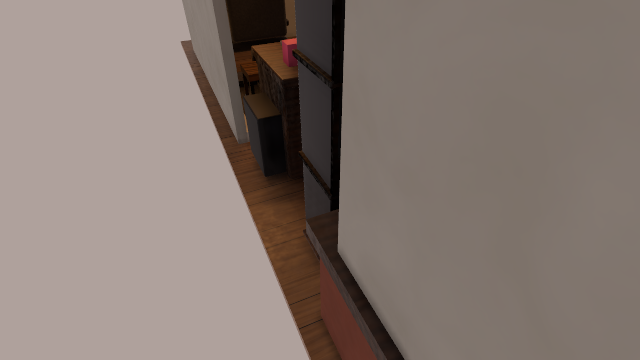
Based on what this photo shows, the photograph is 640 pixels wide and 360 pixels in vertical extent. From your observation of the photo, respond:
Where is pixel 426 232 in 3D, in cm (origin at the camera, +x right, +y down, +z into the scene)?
(19.1, 9.4, 61.9)

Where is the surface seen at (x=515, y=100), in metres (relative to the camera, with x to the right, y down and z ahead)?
(0.219, -0.089, 0.385)

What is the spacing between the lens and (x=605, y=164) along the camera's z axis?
0.317 meters

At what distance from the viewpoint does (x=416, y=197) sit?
2.031ft

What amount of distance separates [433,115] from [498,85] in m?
0.125

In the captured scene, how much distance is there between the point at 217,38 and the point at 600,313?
250.5 cm

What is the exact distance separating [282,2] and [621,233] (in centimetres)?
322.4

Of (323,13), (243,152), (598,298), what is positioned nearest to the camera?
(598,298)

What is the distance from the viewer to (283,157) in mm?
2382

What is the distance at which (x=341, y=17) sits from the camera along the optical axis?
3.167 ft

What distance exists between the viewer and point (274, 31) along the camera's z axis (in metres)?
3.153

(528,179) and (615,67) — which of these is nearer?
(615,67)

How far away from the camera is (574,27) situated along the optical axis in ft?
1.022

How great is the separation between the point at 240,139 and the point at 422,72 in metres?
2.416

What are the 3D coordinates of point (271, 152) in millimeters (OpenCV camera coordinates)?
(-327, -185, 2318)

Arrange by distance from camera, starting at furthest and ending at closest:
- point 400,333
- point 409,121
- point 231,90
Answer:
point 231,90 → point 400,333 → point 409,121

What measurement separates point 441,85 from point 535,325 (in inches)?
13.41

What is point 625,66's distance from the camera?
0.284m

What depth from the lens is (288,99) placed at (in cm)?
203.2

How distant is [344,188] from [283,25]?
2.682 metres

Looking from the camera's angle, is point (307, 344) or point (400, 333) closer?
point (400, 333)

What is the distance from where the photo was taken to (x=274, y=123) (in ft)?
7.220

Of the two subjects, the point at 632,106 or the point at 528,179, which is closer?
the point at 632,106
